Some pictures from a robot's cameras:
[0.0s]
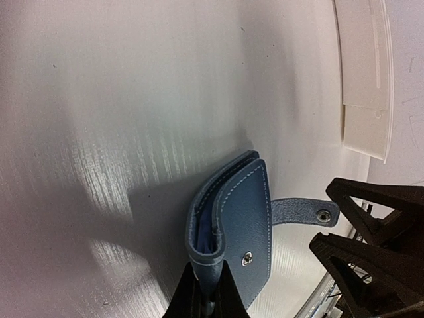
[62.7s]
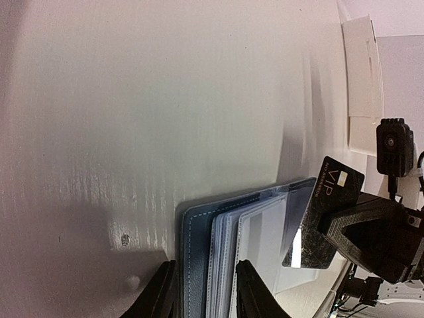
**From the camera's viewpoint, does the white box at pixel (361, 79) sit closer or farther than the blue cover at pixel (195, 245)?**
Farther.

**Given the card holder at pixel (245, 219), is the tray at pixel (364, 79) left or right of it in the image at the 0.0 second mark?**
Right.

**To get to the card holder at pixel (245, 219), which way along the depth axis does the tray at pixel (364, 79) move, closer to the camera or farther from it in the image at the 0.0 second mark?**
Closer.

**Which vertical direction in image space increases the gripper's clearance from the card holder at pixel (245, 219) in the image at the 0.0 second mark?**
Down.

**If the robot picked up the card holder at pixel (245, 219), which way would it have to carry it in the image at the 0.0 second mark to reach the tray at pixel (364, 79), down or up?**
Up.

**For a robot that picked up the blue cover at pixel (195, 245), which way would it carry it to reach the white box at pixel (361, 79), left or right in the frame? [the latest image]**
Right.

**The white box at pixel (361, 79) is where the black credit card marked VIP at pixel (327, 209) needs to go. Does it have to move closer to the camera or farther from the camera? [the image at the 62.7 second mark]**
Farther.

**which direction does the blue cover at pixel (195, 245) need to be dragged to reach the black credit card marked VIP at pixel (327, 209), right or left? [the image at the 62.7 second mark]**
Right.

